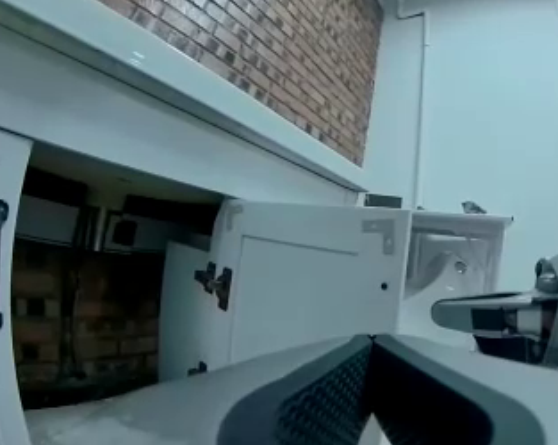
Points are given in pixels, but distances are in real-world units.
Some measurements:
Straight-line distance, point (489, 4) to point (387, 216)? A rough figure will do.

198 centimeters

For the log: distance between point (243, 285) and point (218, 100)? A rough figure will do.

25 centimeters

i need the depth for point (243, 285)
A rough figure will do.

39 centimeters

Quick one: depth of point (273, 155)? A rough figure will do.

46 centimeters

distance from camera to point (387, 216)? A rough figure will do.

25 centimeters

